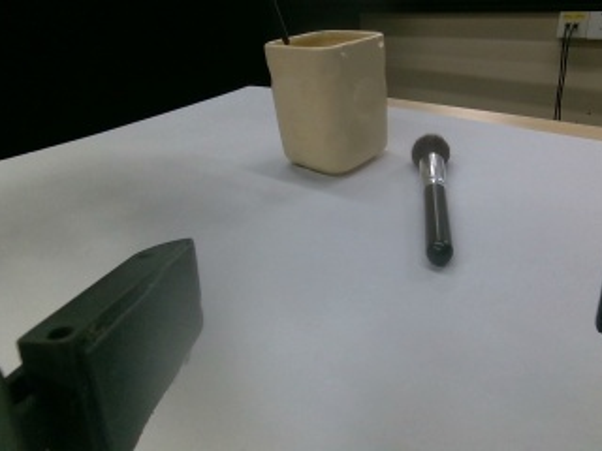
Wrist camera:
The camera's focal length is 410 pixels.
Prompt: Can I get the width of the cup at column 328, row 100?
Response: 9.7 cm

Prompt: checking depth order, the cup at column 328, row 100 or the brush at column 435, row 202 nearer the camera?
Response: The brush

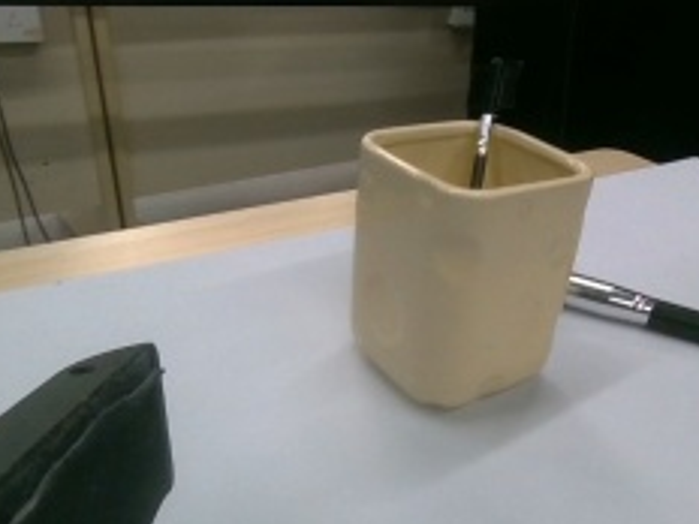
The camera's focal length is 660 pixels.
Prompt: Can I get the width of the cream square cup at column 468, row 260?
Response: 9.6 cm

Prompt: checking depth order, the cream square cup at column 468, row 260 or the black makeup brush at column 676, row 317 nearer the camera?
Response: The cream square cup

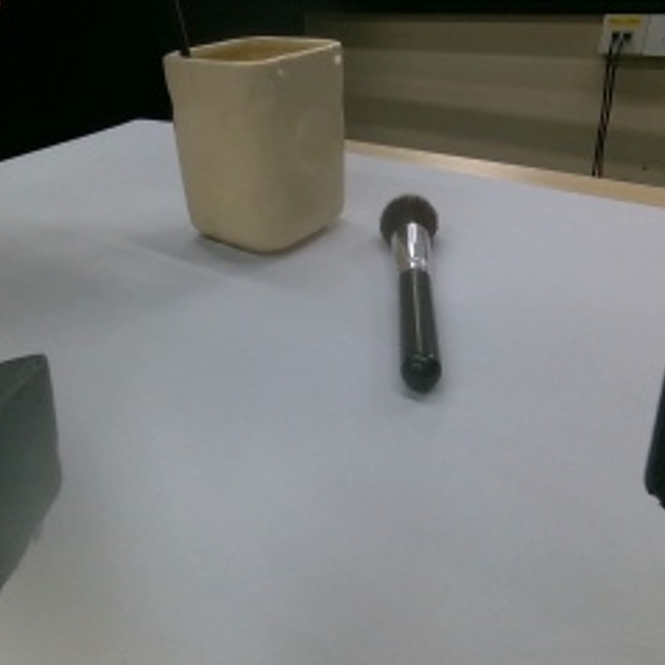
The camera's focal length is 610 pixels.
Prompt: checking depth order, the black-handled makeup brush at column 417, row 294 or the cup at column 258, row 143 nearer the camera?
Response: The black-handled makeup brush

